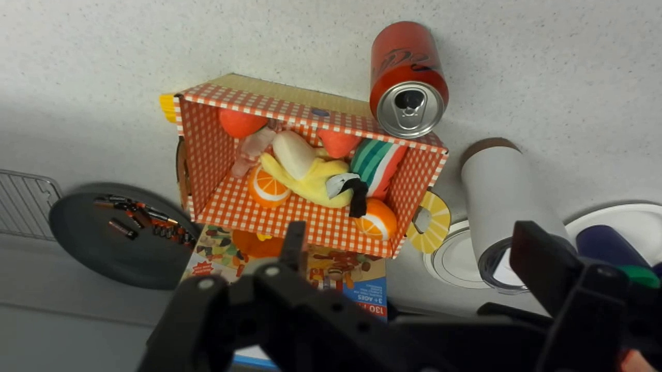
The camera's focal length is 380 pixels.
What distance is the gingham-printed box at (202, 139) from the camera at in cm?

41.1 cm

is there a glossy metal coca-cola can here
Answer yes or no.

yes

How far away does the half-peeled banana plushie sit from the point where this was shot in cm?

45.0 cm

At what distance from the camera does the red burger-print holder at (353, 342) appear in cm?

red burger-print holder not found

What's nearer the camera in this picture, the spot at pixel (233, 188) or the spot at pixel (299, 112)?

the spot at pixel (299, 112)

